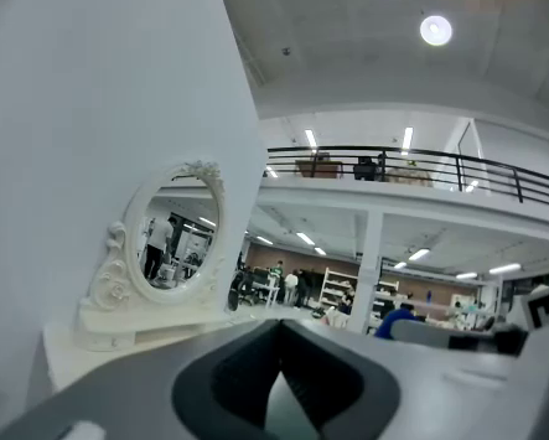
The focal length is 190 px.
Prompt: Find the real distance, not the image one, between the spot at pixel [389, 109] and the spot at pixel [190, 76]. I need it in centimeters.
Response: Roughly 417.1 centimeters

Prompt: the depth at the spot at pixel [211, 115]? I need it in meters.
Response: Roughly 0.879 meters

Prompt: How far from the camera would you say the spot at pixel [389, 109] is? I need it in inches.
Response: Roughly 128.9 inches

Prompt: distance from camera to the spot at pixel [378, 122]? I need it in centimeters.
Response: Roughly 399.4 centimeters

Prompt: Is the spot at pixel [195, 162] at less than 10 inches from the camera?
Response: Nope

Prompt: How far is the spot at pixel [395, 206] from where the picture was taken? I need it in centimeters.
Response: Roughly 254.4 centimeters

